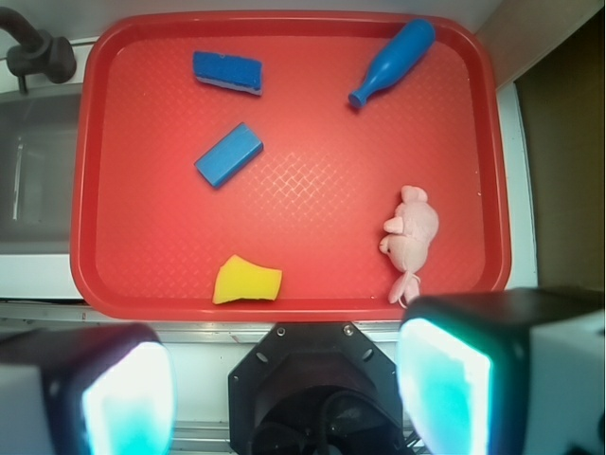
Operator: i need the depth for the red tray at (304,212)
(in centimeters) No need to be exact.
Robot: about 29 centimeters
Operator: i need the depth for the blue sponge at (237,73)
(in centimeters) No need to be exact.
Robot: about 28 centimeters
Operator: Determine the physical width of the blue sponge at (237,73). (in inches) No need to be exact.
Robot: about 1 inch
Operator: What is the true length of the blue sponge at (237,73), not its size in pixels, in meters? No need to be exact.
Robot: about 0.07 meters
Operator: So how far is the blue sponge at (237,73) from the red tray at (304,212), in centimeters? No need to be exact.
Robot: about 14 centimeters
